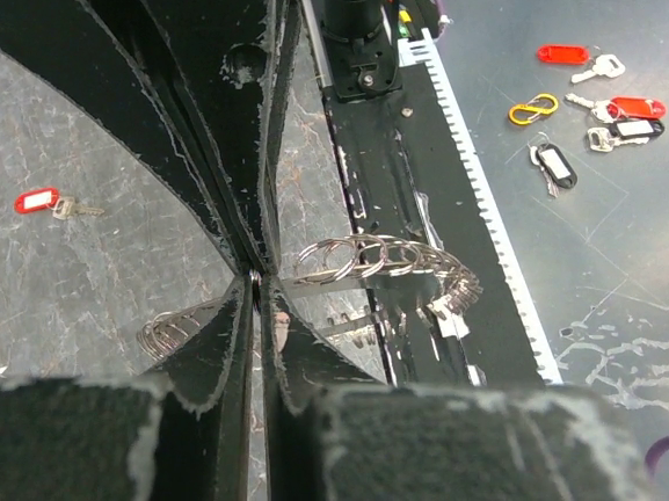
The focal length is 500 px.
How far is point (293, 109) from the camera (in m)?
0.530
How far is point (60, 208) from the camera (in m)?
0.509
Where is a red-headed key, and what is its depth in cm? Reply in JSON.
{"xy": [553, 53], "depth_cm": 51.5}
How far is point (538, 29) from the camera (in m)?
0.535
